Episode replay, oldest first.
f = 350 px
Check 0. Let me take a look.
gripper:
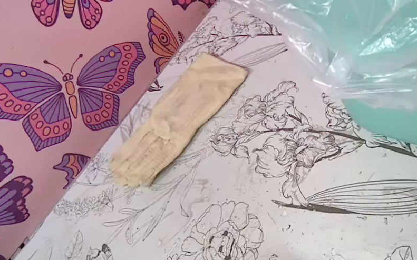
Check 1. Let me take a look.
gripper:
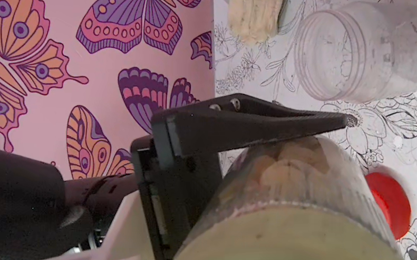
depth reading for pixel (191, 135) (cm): 16
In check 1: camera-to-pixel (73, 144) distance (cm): 68
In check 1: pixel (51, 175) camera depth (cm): 22
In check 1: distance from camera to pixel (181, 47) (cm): 72
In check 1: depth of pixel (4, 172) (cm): 20
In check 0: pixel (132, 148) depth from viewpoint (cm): 62
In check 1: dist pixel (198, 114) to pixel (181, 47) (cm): 58
